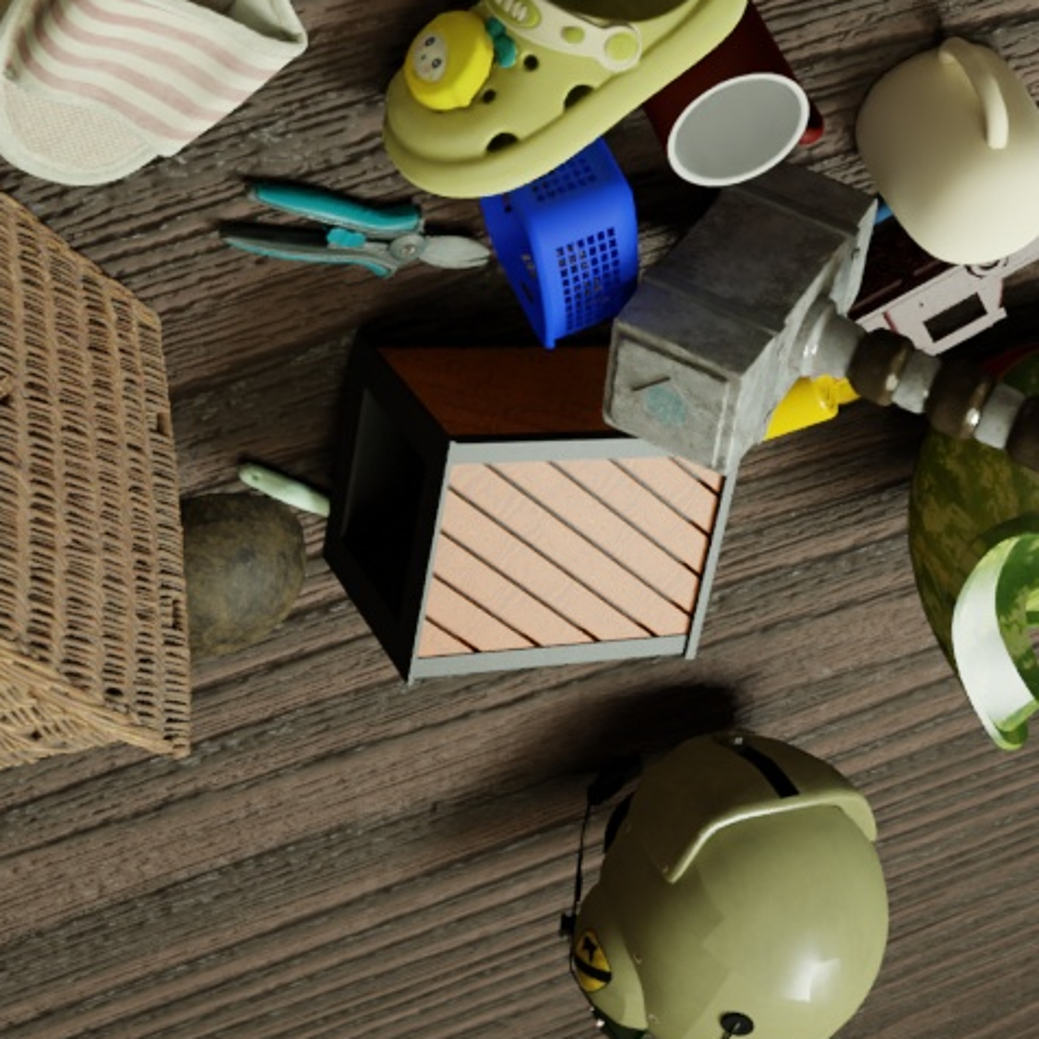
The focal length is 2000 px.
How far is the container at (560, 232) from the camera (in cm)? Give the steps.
Edge pixels: (537, 178), (610, 321)
Actual size ≈ 8.2 cm
Size in pixels = sqrt((610 - 537)^2 + (321 - 178)^2) = 161 px
Distance from the camera = focal length * actual size / size in pixels = 2000 * 8.2 / 161 = 101.9 cm
